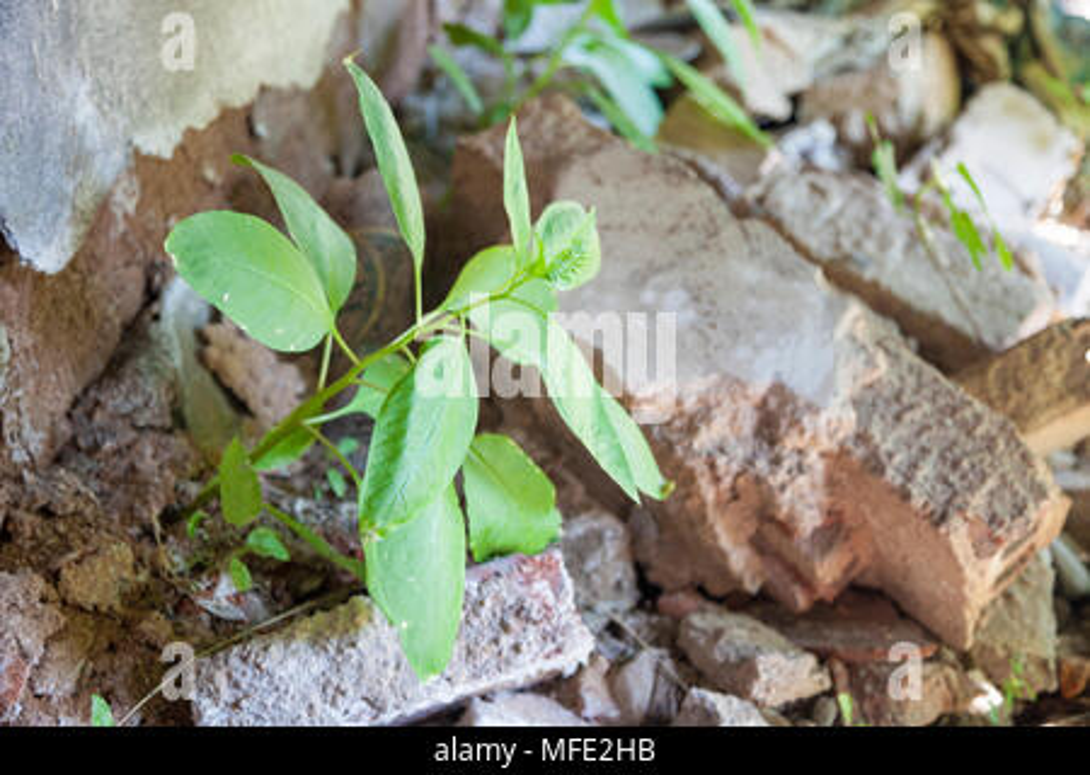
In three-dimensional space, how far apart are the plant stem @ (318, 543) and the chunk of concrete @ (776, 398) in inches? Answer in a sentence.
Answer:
The direct distance between the plant stem @ (318, 543) and the chunk of concrete @ (776, 398) works out to 6.6 inches.
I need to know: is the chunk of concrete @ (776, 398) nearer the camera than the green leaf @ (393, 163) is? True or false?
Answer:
false
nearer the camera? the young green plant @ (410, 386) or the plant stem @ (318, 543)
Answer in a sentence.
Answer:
Of the two, the young green plant @ (410, 386) and the plant stem @ (318, 543), the one nearest the camera is the young green plant.
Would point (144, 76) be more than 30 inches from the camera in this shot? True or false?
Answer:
false
